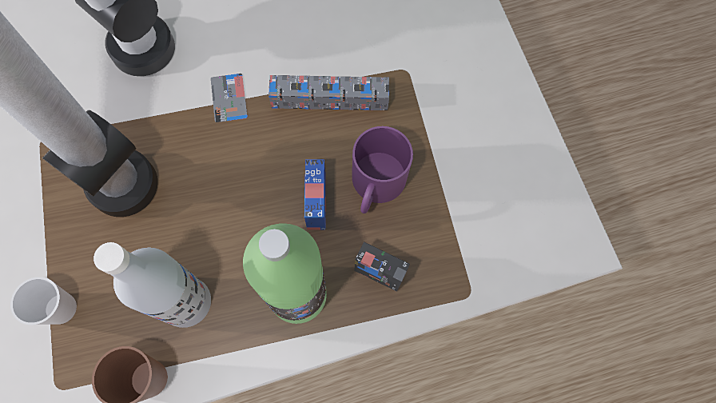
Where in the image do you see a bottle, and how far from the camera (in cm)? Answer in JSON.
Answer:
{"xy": [286, 272], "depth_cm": 62.2}

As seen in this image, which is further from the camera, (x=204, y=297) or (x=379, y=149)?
(x=379, y=149)

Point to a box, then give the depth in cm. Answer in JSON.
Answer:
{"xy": [328, 92], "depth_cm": 94.4}

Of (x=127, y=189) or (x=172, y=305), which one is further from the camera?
(x=127, y=189)

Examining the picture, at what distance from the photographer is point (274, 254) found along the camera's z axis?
1.927ft

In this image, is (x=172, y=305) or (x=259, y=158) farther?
(x=259, y=158)

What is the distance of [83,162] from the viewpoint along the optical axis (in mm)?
758

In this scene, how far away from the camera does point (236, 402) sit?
161.4 cm

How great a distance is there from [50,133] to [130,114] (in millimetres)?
323

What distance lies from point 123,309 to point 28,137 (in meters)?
0.34

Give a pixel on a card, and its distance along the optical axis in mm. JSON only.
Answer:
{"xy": [228, 97], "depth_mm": 987}

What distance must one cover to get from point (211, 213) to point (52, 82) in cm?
35.5

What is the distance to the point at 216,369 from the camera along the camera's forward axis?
0.85 meters

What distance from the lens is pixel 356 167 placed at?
84.8 centimetres

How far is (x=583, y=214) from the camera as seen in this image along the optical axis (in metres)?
0.94

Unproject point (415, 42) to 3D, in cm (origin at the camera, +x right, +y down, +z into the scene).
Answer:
(10.2, -27.9, 103.0)

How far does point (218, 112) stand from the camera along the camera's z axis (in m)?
0.98

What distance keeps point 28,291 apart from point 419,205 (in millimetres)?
586

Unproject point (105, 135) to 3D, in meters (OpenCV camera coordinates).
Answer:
(-0.337, -0.088, 0.780)

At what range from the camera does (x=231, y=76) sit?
1.00 m
